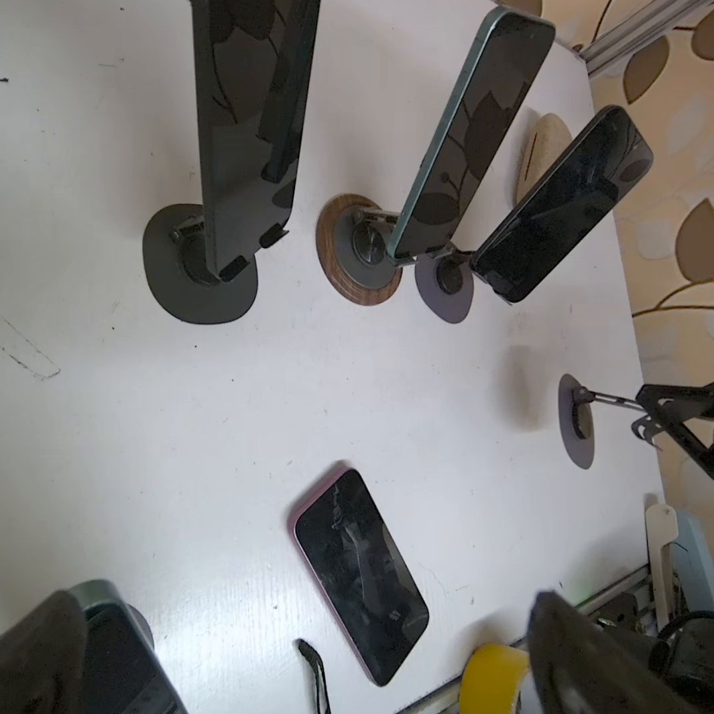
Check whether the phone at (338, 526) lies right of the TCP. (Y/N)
Y.
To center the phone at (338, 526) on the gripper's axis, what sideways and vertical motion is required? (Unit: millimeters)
Right: 23 millimeters and down: 163 millimeters.
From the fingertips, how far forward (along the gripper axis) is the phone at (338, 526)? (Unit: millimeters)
Approximately 181 millimeters.
